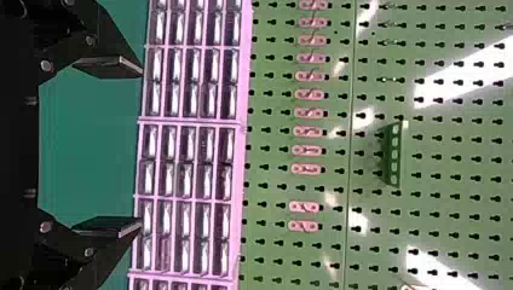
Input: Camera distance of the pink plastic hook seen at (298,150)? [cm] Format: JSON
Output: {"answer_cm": 69.4}
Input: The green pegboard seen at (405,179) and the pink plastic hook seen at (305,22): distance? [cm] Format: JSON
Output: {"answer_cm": 49.7}
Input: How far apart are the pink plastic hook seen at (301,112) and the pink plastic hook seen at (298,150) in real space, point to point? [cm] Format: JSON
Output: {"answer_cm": 10.1}
